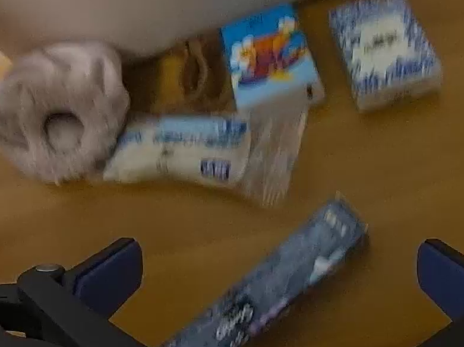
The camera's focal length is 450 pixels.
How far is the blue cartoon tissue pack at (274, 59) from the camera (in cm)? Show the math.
Actual size ≈ 4.7 cm
Endpoints: (228, 73), (309, 49)
Size in pixels = √((309 − 228)² + (73 − 49)²) = 84 px
Depth = focal length × actual size / size in pixels = 450 × 4.7 / 84 = 25.2 cm
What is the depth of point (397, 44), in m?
0.23
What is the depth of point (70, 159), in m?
0.25
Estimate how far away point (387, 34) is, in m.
0.23
